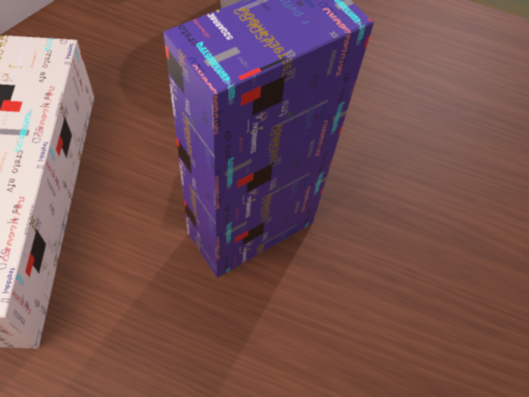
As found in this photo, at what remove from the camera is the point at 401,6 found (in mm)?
545

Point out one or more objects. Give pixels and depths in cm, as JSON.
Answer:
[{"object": "box", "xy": [259, 117], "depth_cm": 25.7}]

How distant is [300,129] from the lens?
11.37 inches

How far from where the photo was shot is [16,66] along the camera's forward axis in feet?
1.285

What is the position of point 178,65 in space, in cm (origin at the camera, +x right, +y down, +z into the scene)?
(-3.7, -5.8, 24.2)

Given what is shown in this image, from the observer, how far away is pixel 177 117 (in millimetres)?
284

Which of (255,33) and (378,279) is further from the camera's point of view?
(378,279)

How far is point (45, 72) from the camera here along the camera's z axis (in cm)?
39.1

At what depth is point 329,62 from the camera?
0.834ft

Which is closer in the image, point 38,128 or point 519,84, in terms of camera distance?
point 38,128

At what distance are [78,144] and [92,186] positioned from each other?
34mm

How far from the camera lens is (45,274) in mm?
366

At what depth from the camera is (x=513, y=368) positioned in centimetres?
37.3

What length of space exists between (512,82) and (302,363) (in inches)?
12.74

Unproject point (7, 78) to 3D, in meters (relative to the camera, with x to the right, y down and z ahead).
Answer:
(-0.178, -0.083, 0.386)

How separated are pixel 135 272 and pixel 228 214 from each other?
0.108 metres

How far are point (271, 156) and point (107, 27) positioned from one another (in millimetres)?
289

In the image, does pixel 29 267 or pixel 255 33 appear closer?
pixel 255 33
